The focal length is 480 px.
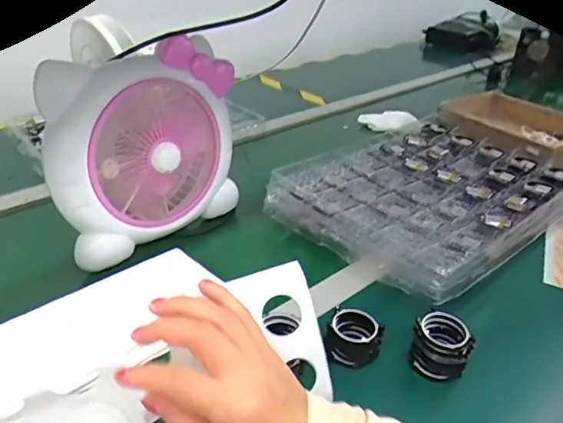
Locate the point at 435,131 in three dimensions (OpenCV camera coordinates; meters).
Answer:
(0.298, -0.154, 0.938)

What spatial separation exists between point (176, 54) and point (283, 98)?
0.78m

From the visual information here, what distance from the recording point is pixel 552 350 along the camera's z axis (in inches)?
22.08

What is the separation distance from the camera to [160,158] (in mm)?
598

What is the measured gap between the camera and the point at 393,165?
0.83 m

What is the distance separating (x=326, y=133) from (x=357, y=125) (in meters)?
0.09

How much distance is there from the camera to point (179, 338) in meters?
0.28

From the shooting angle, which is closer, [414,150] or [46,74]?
[46,74]

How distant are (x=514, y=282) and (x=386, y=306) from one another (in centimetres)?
18.2

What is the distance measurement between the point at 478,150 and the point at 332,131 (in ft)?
1.22

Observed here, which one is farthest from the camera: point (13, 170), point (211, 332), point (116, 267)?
point (13, 170)

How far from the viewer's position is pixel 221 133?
69.5cm

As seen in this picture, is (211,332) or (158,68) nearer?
(211,332)

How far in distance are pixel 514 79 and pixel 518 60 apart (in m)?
0.12

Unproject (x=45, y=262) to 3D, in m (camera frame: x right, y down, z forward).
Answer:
(-0.381, 0.083, 0.781)

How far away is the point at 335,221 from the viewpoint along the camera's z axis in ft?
2.10

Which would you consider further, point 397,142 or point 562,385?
point 397,142

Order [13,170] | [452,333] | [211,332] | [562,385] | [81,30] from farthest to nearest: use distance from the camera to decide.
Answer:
1. [81,30]
2. [13,170]
3. [562,385]
4. [452,333]
5. [211,332]

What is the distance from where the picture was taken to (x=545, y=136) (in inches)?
44.31

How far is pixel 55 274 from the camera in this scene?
78.9 centimetres

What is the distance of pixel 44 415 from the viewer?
0.31 meters

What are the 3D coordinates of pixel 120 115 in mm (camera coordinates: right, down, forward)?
(-218, -129, 654)

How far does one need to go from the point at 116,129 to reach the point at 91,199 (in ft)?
0.43
